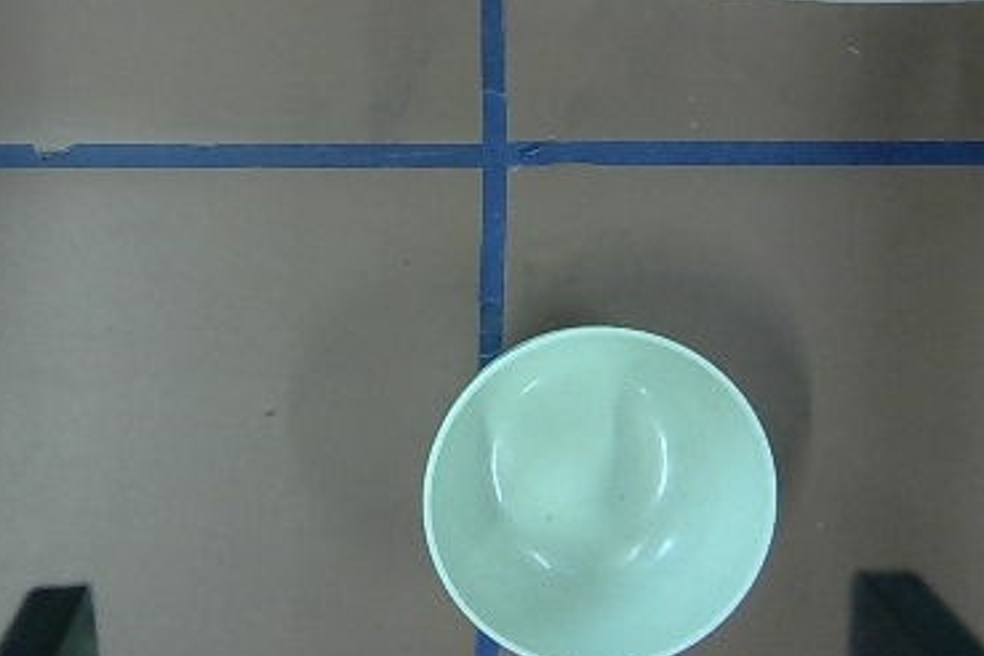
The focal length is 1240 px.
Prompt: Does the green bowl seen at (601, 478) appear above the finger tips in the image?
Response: yes

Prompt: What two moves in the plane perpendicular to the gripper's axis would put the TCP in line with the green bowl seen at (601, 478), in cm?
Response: right by 8 centimeters; down by 12 centimeters

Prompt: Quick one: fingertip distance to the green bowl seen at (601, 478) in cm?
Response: 38 centimeters

